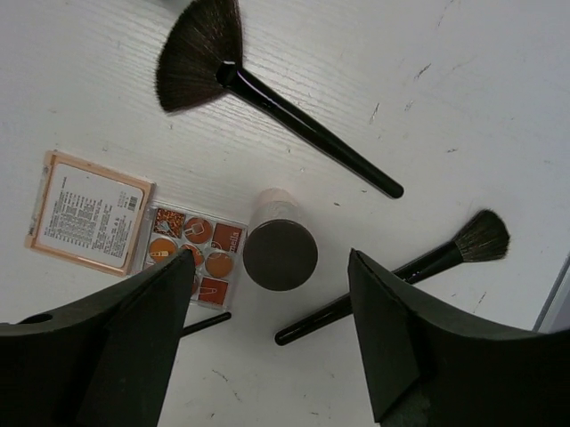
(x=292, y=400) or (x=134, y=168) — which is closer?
(x=134, y=168)

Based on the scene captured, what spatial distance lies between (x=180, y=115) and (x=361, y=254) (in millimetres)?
164

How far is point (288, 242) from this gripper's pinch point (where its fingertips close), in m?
0.014

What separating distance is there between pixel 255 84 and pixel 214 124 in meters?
0.039

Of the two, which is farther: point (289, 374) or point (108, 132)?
point (289, 374)

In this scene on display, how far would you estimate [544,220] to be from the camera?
268 mm

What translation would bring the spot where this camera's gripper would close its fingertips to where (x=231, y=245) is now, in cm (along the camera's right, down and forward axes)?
(-3.2, 0.3, 10.0)

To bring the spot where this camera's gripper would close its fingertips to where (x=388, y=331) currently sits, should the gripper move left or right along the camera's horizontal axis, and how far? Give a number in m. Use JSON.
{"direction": "right", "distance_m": 0.033}

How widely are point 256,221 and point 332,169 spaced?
0.366 feet

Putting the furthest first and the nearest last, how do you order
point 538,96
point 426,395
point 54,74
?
point 538,96 > point 54,74 > point 426,395

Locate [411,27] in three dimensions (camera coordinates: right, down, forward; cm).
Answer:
(8.6, -13.0, 23.5)

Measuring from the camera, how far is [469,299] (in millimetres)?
277

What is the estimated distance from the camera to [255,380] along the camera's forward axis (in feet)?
0.911

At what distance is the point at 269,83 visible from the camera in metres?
0.235

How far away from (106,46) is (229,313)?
0.661 ft

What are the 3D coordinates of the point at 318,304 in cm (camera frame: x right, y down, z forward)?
(2.5, 6.6, 26.8)

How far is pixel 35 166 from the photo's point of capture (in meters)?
0.235

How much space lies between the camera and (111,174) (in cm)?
23.3

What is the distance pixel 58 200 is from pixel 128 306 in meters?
0.190

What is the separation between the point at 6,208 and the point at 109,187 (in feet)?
0.250

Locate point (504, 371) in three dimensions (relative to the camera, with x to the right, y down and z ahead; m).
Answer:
(0.031, 0.022, 0.049)

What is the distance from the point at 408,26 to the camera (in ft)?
0.769

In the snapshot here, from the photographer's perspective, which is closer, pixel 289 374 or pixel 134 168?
pixel 134 168

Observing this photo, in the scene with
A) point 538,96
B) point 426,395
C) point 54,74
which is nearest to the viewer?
point 426,395

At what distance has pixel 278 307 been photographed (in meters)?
0.267

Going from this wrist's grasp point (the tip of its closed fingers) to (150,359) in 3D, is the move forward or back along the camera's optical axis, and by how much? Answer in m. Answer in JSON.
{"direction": "back", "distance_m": 0.048}

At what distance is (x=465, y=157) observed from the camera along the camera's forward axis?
25.4 cm
